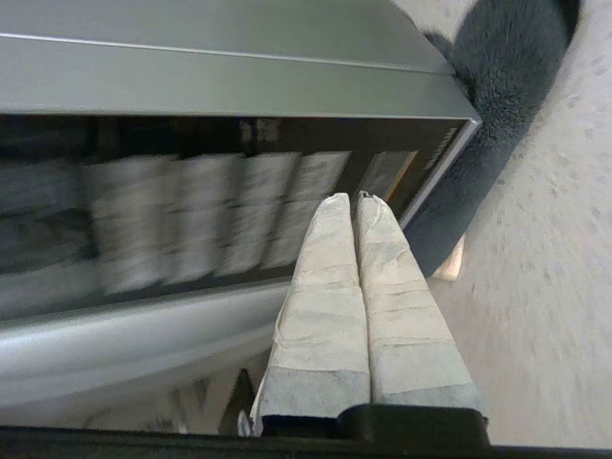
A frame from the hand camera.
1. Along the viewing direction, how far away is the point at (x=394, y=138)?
The depth of the point at (x=394, y=138) is 6 inches.
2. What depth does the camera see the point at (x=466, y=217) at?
Seen from the camera, the point at (x=466, y=217) lies at a depth of 8 inches.
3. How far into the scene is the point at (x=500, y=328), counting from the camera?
Looking through the camera, the point at (x=500, y=328) is about 8 inches away.
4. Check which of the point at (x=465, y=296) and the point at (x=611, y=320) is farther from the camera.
As for the point at (x=465, y=296) and the point at (x=611, y=320), the farther away is the point at (x=465, y=296).
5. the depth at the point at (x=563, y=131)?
Relative to the camera, the point at (x=563, y=131) sits at a depth of 6 inches.
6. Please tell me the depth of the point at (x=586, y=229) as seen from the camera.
Measured from the camera, the point at (x=586, y=229) is 6 inches away.
